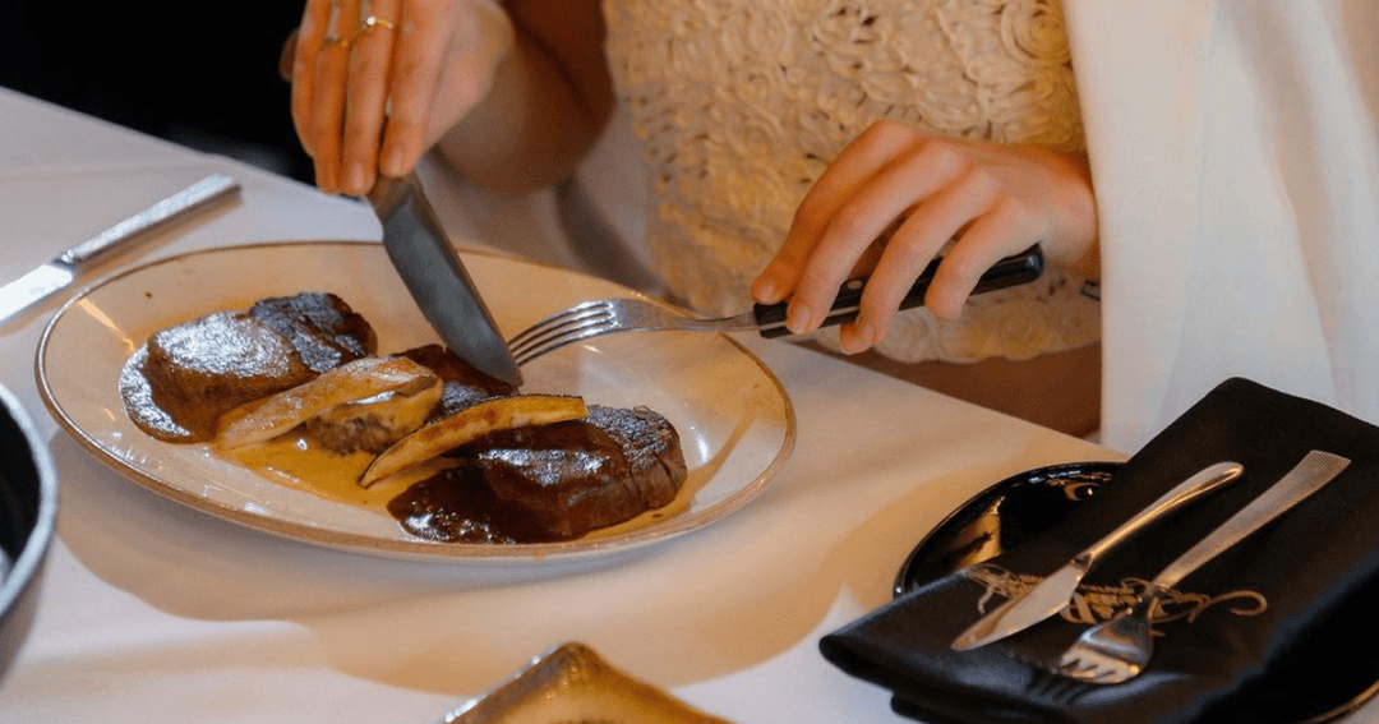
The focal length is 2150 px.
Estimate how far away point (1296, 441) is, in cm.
79.7
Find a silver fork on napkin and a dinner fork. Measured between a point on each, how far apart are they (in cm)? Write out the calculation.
Silver fork on napkin: at (1134, 623), depth ≈ 71.8 cm
Dinner fork: at (747, 321), depth ≈ 87.8 cm
Gap across the image ≈ 16.3 cm
Depth gap = 87.8 - 71.8 = 16.0 cm
Distance = √(gap across the image² + depth gap²) = √(16.3² + 16.0²) = 22.8 cm
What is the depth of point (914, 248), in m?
0.856
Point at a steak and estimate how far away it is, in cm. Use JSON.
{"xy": [236, 360], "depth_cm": 84.3}
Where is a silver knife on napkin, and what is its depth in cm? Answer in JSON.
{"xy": [1084, 562], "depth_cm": 74.3}
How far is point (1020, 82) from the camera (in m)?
1.016
